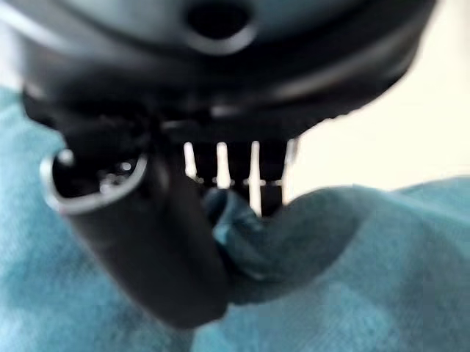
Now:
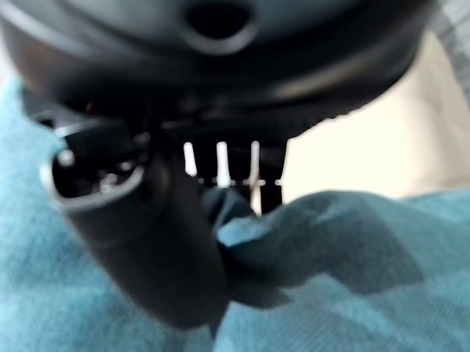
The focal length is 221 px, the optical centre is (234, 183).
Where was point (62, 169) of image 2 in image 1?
on the gripper
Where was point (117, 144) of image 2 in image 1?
on the gripper
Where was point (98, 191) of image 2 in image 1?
on the gripper
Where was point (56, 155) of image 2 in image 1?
on the gripper
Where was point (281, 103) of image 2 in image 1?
on the gripper
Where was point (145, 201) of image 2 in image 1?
on the gripper
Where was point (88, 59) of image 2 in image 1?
on the gripper
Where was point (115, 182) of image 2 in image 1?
on the gripper
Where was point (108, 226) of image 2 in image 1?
on the gripper
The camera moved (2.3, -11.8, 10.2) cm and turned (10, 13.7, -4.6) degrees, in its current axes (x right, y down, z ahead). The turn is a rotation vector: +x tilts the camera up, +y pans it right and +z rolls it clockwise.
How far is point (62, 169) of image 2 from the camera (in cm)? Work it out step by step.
Same point in image 1: it moves with the camera, so can't triangulate
Depth by eye ≈ 7.3 cm
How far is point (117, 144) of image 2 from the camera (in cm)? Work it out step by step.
Same point in image 1: it moves with the camera, so can't triangulate
Depth by eye ≈ 6.9 cm
